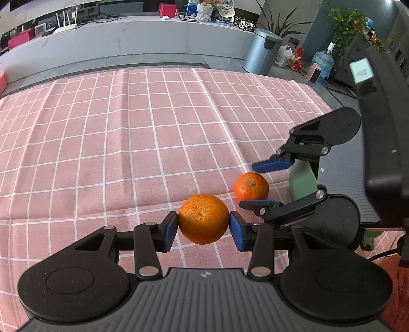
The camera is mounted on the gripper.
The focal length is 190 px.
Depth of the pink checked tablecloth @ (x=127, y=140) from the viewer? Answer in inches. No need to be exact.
10 in
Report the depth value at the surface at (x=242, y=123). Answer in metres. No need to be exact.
0.34 m
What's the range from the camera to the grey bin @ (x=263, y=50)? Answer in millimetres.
1242 mm
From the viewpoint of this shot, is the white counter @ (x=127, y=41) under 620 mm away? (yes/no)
No
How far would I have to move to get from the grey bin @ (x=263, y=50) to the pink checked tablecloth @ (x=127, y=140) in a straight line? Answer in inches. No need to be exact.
57 in
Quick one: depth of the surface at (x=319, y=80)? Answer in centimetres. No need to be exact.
188 cm
